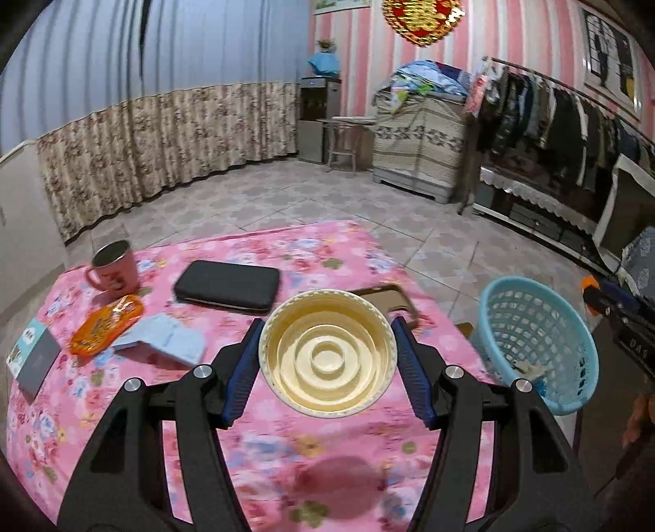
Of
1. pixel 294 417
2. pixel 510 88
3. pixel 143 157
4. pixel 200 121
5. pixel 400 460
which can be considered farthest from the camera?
pixel 200 121

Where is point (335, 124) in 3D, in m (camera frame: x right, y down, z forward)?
(0.088, -1.418, 2.372)

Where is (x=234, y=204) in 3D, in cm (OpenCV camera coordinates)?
(-67.7, -41.2, 173.7)

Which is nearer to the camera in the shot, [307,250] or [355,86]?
[307,250]

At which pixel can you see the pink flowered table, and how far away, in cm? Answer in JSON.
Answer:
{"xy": [287, 450], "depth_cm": 16.7}

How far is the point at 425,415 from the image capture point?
0.061m

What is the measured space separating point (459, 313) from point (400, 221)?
818 mm

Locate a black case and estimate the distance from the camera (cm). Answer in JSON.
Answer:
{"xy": [227, 285], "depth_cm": 32.4}

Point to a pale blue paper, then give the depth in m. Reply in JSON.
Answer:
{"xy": [164, 340], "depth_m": 0.229}

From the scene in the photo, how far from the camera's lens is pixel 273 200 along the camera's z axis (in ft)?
5.899

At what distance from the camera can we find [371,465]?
15.6 centimetres

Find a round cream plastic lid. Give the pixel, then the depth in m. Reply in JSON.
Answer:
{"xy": [328, 352], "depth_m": 0.104}

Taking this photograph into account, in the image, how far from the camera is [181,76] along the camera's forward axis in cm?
151.1

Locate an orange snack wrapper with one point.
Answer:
(105, 324)

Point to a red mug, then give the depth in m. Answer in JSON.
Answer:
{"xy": [113, 272], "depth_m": 0.265}

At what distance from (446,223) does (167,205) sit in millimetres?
2157

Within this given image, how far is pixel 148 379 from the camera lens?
20.6cm

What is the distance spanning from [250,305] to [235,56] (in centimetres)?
265.5

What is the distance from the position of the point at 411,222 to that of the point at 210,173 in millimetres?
2080

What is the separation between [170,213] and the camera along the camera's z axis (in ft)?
5.292

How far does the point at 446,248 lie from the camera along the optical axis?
1352 mm

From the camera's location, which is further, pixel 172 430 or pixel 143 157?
pixel 143 157

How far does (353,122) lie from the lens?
2175 millimetres
